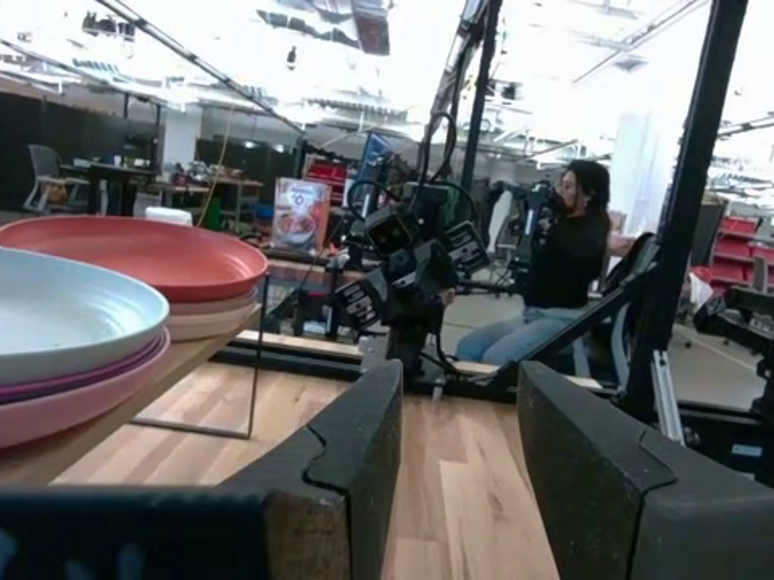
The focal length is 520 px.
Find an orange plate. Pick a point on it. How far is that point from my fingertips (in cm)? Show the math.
Where the fingertips would meet: pixel (467, 385), depth ~ 11.0 cm
Orange plate: pixel (199, 265), depth ~ 47.6 cm
Forward = object depth - fingertip depth = 47.6 - 11.0 = 36.6 cm
Right of the fingertips ~ -21.2 cm
Down from the fingertips ~ -4.6 cm
Distance = sqrt(forward**2 + right**2 + down**2) = sqrt(36.6**2 + (-21.2)**2 + (-4.6)**2) = 42.5 cm
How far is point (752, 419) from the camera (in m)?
0.749
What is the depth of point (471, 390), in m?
0.778
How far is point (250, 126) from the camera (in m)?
4.409
